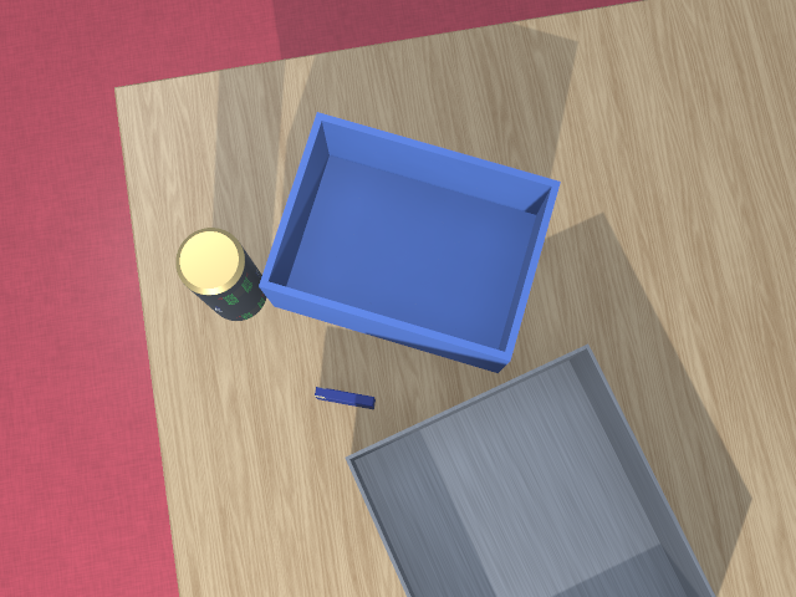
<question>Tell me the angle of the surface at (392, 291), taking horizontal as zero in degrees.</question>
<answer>0</answer>
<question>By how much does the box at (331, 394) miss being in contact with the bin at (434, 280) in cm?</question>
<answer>5.4</answer>
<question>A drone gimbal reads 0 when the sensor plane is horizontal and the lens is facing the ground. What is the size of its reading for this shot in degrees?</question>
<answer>11</answer>
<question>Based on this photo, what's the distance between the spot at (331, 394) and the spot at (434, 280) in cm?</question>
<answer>14.2</answer>
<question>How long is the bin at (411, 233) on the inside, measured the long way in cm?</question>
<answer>19.8</answer>
